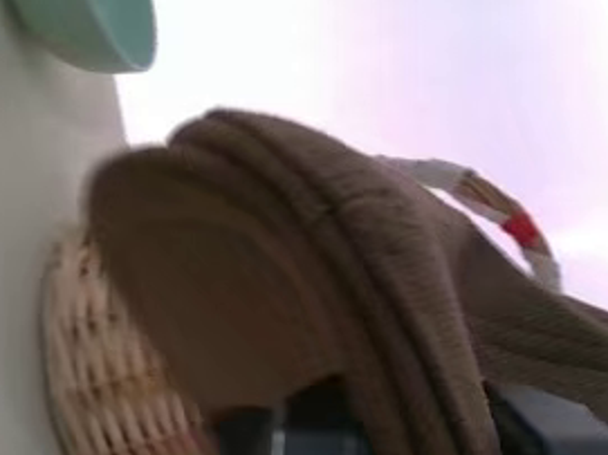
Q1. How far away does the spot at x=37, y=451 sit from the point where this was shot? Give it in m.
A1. About 0.396 m

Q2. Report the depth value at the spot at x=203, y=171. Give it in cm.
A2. About 10.3 cm

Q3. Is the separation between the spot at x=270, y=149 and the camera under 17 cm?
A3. Yep

